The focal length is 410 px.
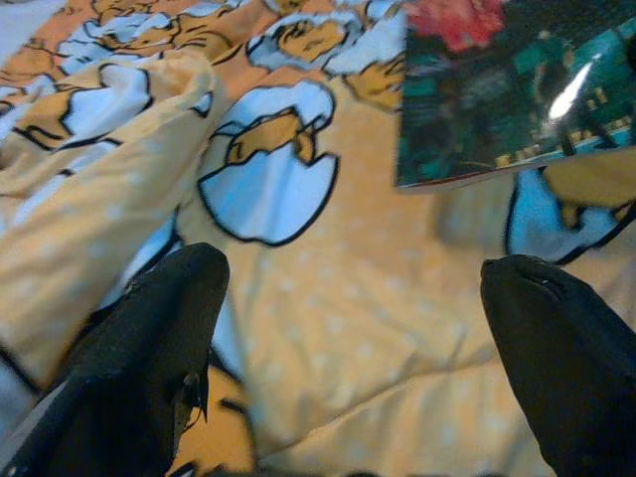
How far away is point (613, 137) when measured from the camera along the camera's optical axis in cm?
20.1

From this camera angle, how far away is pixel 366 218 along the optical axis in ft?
1.05

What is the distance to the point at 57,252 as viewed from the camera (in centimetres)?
23.8

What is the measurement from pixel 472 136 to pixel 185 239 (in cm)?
20.4

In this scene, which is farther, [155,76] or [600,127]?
[155,76]

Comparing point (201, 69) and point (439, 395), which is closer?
point (439, 395)

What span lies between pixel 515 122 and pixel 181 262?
211 mm

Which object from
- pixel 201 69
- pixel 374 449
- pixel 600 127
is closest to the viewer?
pixel 600 127

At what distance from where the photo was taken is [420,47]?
0.893ft

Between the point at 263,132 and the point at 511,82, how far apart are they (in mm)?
244

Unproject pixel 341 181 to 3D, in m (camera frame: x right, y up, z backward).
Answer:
(0.016, 0.050, -0.350)

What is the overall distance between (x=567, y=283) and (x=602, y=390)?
0.070 feet

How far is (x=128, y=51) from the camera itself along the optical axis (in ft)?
2.07

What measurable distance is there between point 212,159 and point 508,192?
264 mm

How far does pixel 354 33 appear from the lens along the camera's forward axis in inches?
22.25

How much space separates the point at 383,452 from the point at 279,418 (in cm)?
6.5

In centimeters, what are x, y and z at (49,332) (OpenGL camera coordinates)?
(-15.7, -5.3, -23.2)

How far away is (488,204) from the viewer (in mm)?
306

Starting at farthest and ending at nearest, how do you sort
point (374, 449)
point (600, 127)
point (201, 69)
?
point (201, 69), point (374, 449), point (600, 127)

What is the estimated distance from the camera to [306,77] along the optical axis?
481 mm

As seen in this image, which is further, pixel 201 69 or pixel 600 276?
pixel 201 69

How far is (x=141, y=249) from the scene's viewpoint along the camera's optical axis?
0.26 meters

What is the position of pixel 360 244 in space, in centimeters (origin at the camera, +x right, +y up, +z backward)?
(2.8, -0.4, -30.3)
